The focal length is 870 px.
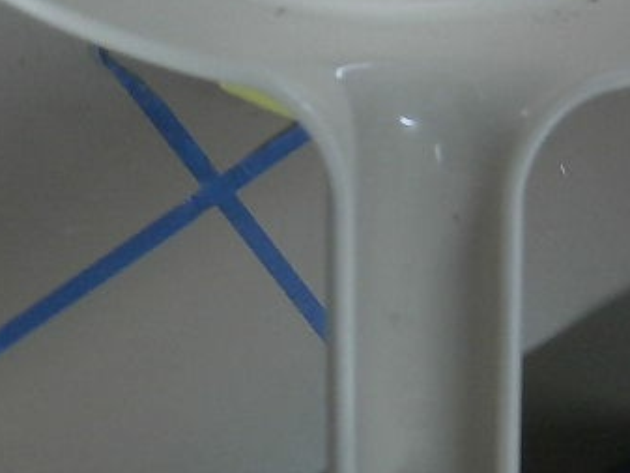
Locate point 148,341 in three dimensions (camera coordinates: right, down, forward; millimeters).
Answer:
(-77, 49, 405)

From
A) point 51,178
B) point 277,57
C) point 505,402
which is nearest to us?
point 505,402

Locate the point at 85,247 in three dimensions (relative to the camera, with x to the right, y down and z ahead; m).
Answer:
(-0.102, 0.005, 0.391)

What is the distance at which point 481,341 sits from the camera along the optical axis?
138 mm

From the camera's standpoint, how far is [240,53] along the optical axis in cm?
15.0

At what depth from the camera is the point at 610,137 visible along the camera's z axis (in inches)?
14.74

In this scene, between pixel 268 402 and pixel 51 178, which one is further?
pixel 268 402

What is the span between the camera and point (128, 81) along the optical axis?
36.9cm

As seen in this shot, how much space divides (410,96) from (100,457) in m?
0.34

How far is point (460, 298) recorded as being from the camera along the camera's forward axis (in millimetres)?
138

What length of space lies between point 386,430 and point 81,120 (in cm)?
27.2

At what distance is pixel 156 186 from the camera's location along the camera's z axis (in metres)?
0.38

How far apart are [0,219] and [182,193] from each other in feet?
0.27

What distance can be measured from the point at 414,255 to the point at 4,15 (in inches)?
11.03

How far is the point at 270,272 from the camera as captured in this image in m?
0.39

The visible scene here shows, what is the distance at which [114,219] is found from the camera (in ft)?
1.27

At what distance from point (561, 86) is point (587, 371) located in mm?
300

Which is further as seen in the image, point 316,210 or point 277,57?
point 316,210

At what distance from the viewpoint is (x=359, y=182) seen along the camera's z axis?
138 mm

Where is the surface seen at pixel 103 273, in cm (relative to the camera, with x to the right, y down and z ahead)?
(-9.5, 1.7, 39.5)

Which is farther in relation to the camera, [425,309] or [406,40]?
[406,40]

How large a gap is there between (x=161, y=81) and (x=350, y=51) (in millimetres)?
214

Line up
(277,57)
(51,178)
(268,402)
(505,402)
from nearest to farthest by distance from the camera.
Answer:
(505,402) < (277,57) < (51,178) < (268,402)
